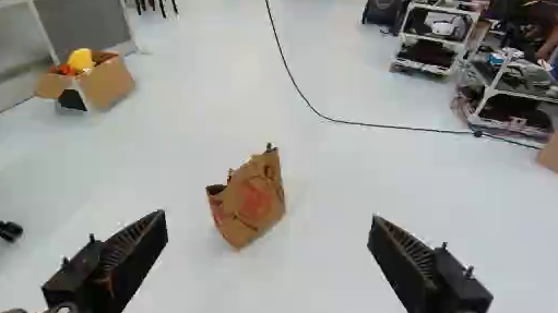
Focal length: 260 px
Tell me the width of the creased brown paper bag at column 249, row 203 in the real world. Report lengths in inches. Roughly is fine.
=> 14 inches
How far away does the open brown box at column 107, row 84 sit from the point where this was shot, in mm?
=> 1898 millimeters
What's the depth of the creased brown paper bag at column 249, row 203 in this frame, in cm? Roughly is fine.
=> 108 centimeters
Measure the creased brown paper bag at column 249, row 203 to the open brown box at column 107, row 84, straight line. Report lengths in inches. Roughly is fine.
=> 61 inches
